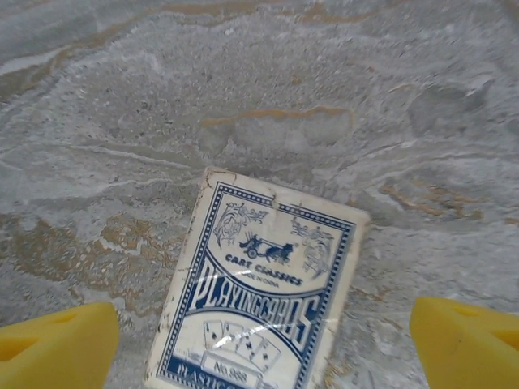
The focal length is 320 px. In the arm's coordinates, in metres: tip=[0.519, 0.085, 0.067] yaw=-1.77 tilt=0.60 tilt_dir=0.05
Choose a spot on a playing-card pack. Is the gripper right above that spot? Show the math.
Playing-card pack: pixel (265, 267)
Where the gripper would land: (275, 298)
Error right in the image ≈ -0.003 m
Error up in the image ≈ 0.012 m
Image right, in the arm's axes = (cos(yaw), sin(yaw)) = (cos(-1.77), sin(-1.77)) = (-0.198, -0.980)
Image up, in the arm's axes = (-sin(yaw), cos(yaw)) = (0.980, -0.198)
Move = error right × image right + error up × image up = -0.003 × (-0.198, -0.980) + 0.012 × (0.980, -0.198) = (0.012, 0.001) m
Target = tip + move = (0.519, 0.085) + (0.012, 0.001) = (0.531, 0.086) m
Distance to move = √(0.012² + 0.001²) = 0.012 m
Lined up (within 0.02 m)? 0.012 < 0.02, so yes
